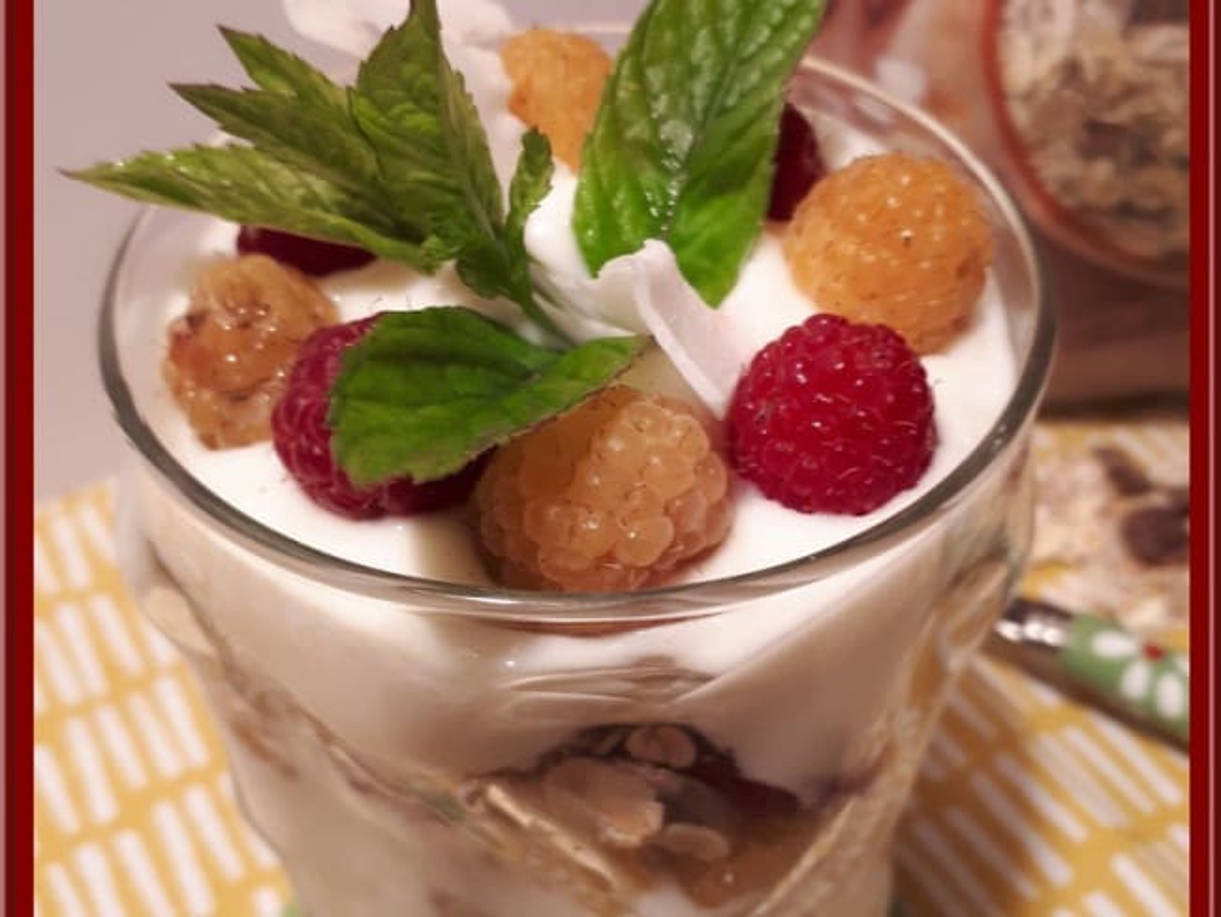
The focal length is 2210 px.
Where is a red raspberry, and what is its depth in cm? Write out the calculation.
Pixel: (833, 418)
Opposite edges: (729, 446), (930, 391)
Apparent span = √((930 - 729)² + (446 - 391)²) = 208 px
True span ≈ 1.8 cm
Distance from the camera = focal length · true span / apparent span = 2210 · 1.8 / 208 = 19.1 cm
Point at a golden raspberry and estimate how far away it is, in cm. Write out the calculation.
Pixel: (603, 497)
Opposite edges: (479, 534), (722, 461)
Apparent span = √((722 - 479)² + (534 - 461)²) = 254 px
True span ≈ 2.1 cm
Distance from the camera = focal length · true span / apparent span = 2210 · 2.1 / 254 = 18.3 cm
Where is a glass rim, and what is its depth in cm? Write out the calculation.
Pixel: (647, 596)
Opposite edges: (211, 521), (1037, 401)
Apparent span = √((1037 - 211)² + (521 - 401)²) = 835 px
True span ≈ 6.8 cm
Distance from the camera = focal length · true span / apparent span = 2210 · 6.8 / 835 = 18.0 cm
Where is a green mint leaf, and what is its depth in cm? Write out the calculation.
Pixel: (260, 196)
Opposite edges: (68, 173), (444, 256)
Apparent span = √((444 - 68)² + (256 - 173)²) = 385 px
True span ≈ 3.4 cm
Distance from the camera = focal length · true span / apparent span = 2210 · 3.4 / 385 = 19.5 cm
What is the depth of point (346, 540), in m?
0.188
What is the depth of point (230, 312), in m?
0.203
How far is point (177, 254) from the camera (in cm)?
22.0
